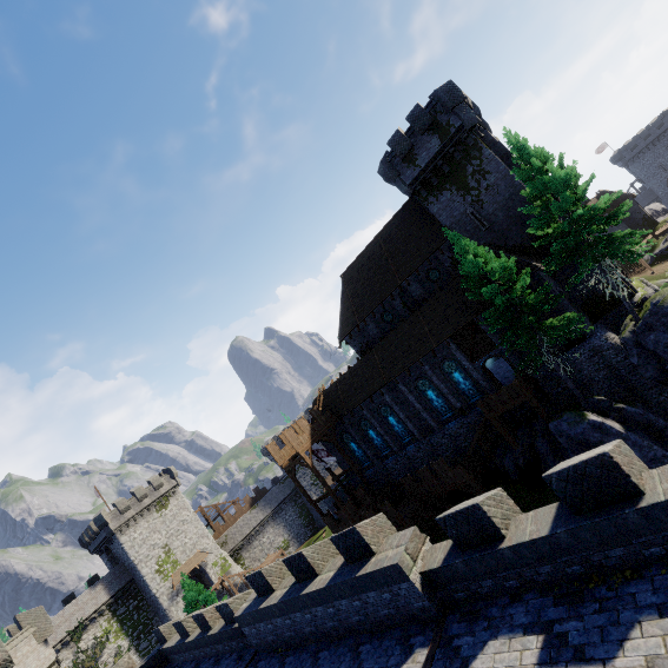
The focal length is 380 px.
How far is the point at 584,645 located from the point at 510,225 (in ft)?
87.8

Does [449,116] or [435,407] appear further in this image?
[435,407]

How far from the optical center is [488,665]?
750cm

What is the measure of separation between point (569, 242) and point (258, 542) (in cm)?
6154

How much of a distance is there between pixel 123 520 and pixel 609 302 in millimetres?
59870

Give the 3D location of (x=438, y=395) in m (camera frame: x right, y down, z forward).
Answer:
(8.90, 5.15, 31.90)

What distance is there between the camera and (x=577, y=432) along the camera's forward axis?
22.0 m

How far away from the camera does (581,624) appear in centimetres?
683

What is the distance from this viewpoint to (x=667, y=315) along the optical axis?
66.2 ft

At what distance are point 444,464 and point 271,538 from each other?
45.0 m

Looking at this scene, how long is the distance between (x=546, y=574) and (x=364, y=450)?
30679 mm

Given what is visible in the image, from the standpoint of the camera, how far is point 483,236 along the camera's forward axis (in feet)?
95.3

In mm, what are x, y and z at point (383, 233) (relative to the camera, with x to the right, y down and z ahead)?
(4786, -9685, 36117)

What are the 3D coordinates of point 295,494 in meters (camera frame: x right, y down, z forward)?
(-6.84, 28.26, 67.21)

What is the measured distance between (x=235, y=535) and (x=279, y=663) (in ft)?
172

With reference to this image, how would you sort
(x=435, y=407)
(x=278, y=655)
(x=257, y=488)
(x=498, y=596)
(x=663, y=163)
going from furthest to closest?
1. (x=663, y=163)
2. (x=257, y=488)
3. (x=435, y=407)
4. (x=278, y=655)
5. (x=498, y=596)

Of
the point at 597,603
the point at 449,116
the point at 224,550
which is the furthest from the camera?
the point at 224,550

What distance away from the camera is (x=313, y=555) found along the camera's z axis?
13.1 meters

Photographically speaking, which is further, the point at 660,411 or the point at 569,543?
the point at 660,411

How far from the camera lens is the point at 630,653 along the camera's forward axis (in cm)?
587

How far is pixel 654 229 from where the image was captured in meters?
55.3

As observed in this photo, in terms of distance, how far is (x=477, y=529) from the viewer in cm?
888

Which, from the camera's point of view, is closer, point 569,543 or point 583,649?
point 583,649
